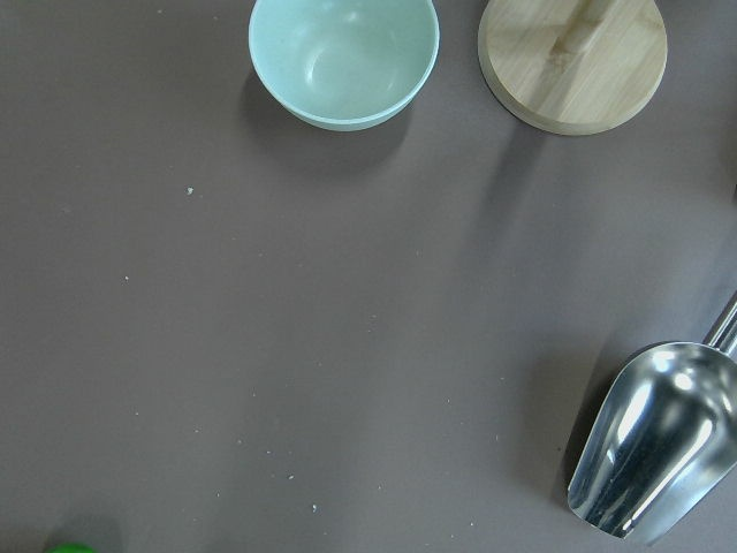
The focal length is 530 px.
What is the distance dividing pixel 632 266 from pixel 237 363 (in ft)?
1.014

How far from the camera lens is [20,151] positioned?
423 millimetres

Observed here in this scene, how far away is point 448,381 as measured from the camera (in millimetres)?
396

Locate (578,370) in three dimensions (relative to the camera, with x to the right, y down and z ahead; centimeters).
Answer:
(15.5, 7.1, 39.7)

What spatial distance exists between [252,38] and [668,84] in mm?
329

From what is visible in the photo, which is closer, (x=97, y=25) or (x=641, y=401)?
(x=641, y=401)

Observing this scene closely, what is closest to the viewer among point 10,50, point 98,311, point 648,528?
point 648,528

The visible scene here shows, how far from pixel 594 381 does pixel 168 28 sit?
439 millimetres

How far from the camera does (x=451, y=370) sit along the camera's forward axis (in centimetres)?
39.7

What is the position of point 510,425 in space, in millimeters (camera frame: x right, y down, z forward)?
(103, 111, 391)

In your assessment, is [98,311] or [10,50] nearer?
[98,311]

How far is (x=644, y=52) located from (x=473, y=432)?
1.068 feet

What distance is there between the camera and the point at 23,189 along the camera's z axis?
16.49 inches

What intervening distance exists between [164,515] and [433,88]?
384 mm

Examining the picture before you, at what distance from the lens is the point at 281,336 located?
0.402 m

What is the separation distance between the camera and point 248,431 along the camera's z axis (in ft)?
1.285

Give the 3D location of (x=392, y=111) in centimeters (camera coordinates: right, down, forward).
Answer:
(1.5, -11.3, 36.7)

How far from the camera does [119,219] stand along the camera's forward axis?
415 millimetres

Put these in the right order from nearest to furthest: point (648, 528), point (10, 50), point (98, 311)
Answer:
point (648, 528)
point (98, 311)
point (10, 50)

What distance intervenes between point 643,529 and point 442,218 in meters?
0.257

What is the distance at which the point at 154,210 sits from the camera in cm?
41.6

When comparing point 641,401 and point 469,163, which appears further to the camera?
point 469,163

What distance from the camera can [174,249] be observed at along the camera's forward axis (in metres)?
0.412
